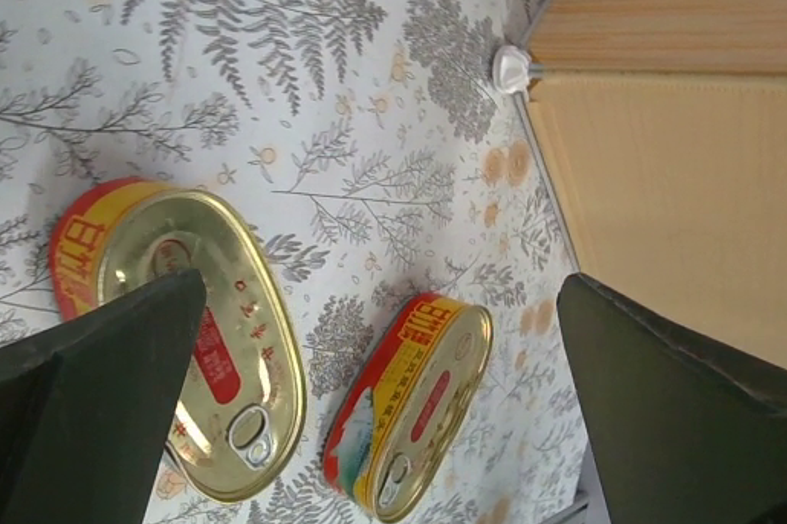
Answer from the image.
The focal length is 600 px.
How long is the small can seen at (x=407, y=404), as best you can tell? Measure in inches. 5.3 in.
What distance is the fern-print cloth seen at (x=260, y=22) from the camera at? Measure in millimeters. 276 mm or so.
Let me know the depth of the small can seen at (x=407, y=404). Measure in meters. The depth is 0.346 m.
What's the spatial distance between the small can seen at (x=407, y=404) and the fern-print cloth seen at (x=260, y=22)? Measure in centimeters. Straight line: 22.4 cm.
